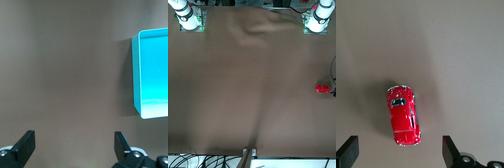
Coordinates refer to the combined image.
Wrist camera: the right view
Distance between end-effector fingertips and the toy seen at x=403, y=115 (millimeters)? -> 67 millimeters
